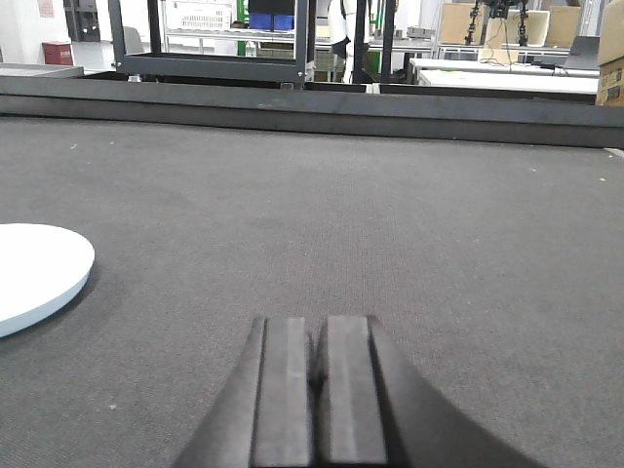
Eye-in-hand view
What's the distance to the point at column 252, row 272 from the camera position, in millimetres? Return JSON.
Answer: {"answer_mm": 461}
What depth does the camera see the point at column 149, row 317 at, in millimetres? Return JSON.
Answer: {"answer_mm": 389}
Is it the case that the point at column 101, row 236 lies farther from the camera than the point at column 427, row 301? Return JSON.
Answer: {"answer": true}
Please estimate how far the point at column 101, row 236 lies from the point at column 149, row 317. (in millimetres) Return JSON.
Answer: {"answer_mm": 176}
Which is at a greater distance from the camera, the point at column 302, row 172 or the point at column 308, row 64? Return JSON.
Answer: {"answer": "point at column 308, row 64"}
